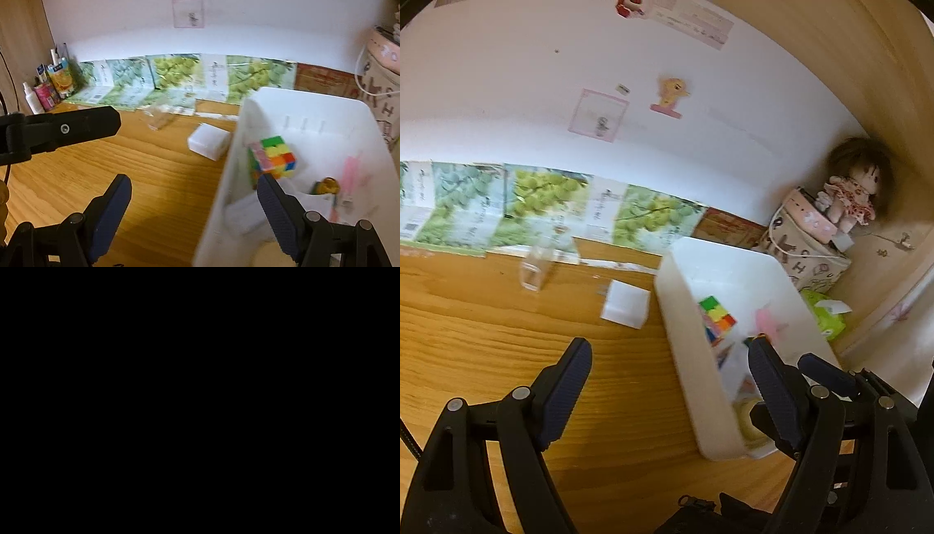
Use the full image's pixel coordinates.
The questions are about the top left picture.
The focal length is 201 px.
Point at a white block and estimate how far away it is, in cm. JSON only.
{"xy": [208, 141], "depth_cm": 33.3}
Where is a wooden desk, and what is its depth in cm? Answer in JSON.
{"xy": [160, 185], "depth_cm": 31.0}
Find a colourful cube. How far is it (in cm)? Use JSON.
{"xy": [273, 158], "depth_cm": 25.5}
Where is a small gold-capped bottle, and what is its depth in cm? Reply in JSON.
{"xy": [326, 185], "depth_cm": 21.9}
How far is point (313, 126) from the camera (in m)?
0.342
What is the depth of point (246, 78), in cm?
44.5
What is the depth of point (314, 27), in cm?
31.3
